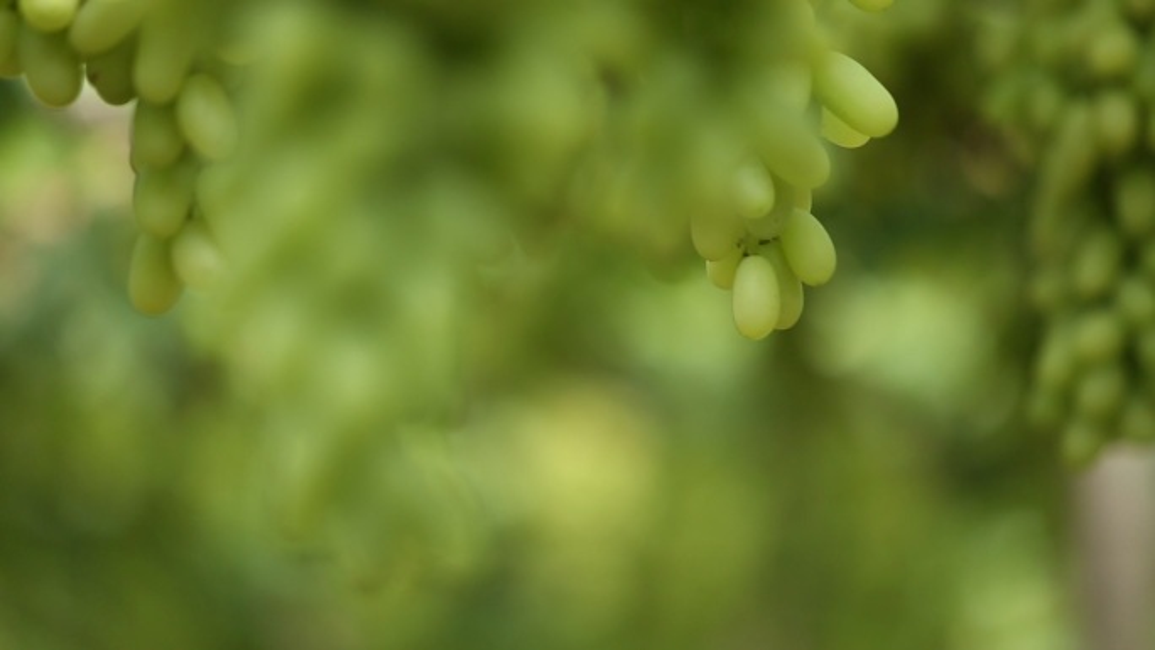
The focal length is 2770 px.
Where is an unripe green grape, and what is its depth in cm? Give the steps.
Pixel: (855, 95)
Edge pixels: (819, 61), (892, 130)
Size in the image = sqrt((892 - 819)^2 + (130 - 61)^2) = 100 px
Actual size: about 2.2 cm
Distance = focal length * actual size / size in the image = 2770 * 2.2 / 100 = 60.9 cm
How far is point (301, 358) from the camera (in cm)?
58.5
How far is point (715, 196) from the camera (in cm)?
58.2
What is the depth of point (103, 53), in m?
0.655
